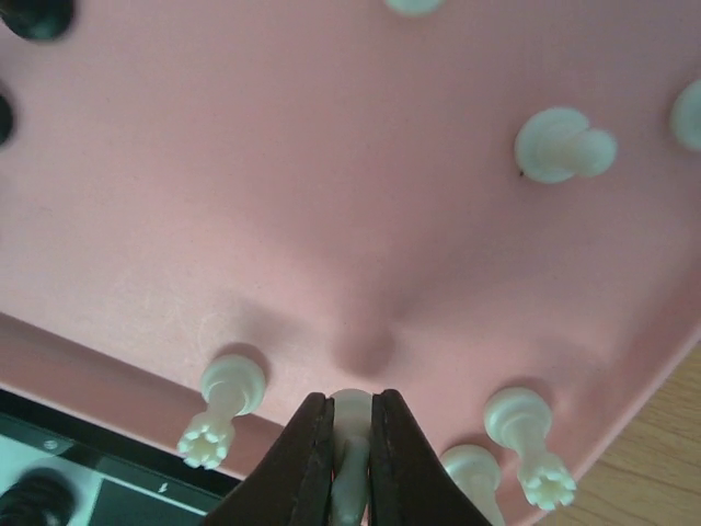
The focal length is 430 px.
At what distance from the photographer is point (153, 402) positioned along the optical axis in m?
0.118

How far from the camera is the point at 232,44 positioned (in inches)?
3.63

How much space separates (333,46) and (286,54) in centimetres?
1.0

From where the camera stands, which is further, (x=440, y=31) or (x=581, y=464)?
(x=581, y=464)

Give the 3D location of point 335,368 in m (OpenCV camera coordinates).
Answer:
(-0.004, 0.029, 0.118)

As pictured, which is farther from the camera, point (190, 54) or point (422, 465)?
point (190, 54)

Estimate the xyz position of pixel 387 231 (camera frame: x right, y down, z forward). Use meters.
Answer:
(0.009, -0.007, 0.105)

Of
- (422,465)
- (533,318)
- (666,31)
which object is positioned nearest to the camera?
(422,465)

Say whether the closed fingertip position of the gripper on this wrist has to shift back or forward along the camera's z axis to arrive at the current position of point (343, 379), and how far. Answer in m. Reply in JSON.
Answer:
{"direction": "forward", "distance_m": 0.024}

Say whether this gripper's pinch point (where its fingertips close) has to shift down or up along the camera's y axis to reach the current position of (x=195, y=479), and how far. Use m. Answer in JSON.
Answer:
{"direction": "down", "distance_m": 0.026}

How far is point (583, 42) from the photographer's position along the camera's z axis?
89 millimetres

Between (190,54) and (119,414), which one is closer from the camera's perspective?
(190,54)

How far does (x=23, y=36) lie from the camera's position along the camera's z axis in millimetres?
89

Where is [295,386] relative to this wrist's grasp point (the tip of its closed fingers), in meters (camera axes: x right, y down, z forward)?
(-0.017, 0.001, 0.025)

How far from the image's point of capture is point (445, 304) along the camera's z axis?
0.361 feet

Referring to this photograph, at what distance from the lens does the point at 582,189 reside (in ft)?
0.324

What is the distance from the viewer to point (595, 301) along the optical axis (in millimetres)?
108

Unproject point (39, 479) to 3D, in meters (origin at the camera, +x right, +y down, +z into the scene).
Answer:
(-0.087, 0.060, 0.118)

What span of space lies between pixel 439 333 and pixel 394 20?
0.245ft

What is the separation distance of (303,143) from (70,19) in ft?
0.182

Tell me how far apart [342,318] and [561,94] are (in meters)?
0.073

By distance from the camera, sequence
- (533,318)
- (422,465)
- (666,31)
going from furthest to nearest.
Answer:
1. (533,318)
2. (666,31)
3. (422,465)

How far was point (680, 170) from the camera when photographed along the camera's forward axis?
96mm

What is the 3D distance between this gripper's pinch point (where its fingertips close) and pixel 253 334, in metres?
0.037

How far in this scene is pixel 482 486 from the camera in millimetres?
116

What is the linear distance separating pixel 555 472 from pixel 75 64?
5.51 inches

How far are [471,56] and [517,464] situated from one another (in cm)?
10.9
